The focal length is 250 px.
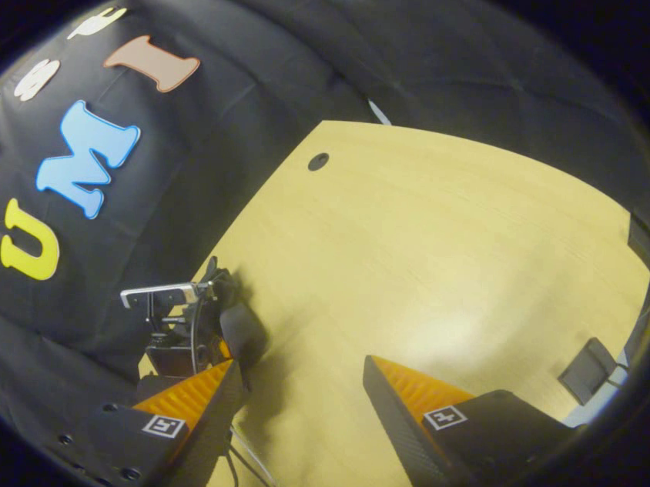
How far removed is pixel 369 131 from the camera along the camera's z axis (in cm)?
47.7

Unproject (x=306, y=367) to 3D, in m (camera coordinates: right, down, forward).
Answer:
(-0.020, 0.178, 0.277)

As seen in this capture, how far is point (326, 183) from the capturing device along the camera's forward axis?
1.525 ft

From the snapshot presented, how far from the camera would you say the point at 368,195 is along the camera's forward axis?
376 mm

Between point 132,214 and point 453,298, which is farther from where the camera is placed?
point 132,214

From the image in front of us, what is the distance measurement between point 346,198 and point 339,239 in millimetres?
88

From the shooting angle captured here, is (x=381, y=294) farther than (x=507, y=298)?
Yes

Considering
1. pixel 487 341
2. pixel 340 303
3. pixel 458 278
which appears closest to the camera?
pixel 487 341

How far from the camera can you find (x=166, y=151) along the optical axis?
1.818ft

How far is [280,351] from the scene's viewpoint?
1.031ft

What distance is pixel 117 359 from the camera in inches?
31.67

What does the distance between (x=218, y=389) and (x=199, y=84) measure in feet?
2.58

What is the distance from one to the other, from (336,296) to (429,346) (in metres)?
0.14

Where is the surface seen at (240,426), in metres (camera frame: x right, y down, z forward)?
(-0.124, 0.327, 0.270)

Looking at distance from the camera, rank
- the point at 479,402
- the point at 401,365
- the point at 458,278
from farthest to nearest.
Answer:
the point at 458,278 > the point at 401,365 > the point at 479,402

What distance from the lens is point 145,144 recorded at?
0.51 m

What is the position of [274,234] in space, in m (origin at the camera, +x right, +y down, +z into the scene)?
(-0.099, -0.021, 0.477)

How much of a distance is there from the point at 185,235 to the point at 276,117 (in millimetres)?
507

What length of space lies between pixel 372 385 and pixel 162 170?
75.2 cm

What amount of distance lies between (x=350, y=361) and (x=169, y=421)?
225 mm

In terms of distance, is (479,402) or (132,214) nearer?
(479,402)

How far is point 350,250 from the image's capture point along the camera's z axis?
13.40 inches

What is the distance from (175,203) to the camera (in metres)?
0.64
